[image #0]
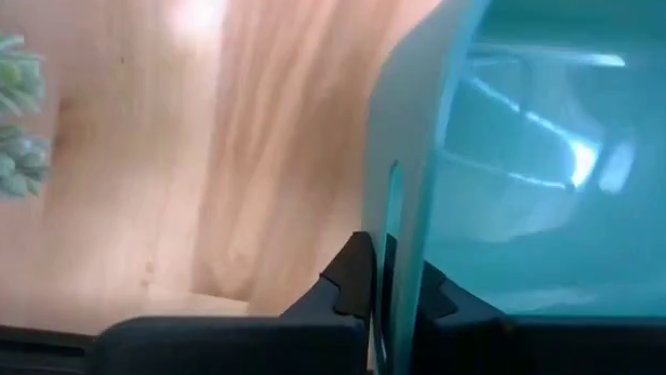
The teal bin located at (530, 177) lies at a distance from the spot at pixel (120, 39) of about 16.6 cm.
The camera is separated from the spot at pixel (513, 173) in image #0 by 13.9 cm.
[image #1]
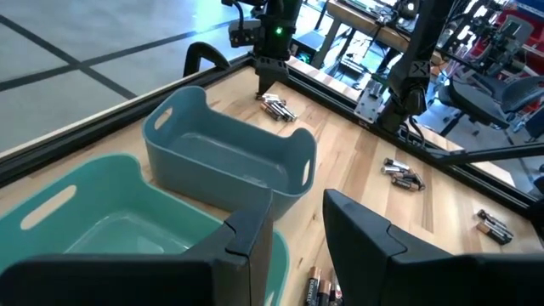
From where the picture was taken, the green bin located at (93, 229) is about 28.0 cm away.
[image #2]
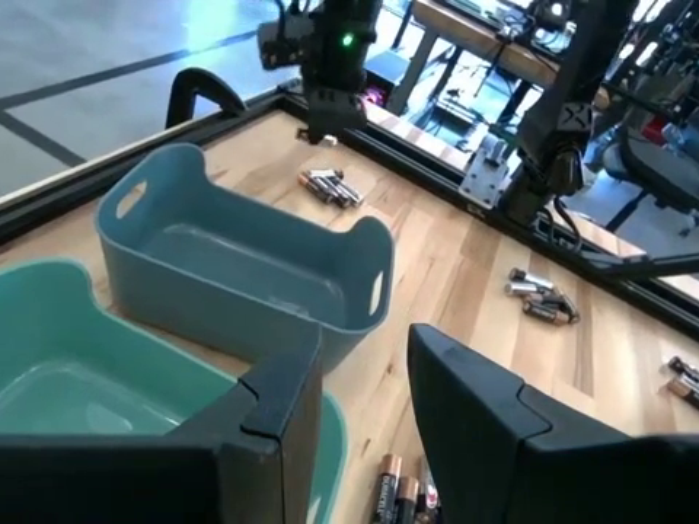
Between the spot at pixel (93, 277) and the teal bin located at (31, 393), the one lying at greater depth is the spot at pixel (93, 277).
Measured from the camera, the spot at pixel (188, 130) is 52.7 cm away.
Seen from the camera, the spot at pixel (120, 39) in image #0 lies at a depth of 12.9 cm.
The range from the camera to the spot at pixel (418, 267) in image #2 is 51.7 cm.
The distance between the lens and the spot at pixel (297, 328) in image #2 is 30.8 cm.
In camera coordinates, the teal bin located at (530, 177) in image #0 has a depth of 14.0 cm.
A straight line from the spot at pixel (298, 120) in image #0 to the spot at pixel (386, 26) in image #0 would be 5.3 cm long.
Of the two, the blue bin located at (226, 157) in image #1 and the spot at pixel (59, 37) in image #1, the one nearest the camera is the blue bin located at (226, 157) in image #1.
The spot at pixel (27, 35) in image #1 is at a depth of 188.4 cm.
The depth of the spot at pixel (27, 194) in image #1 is 28.5 cm.
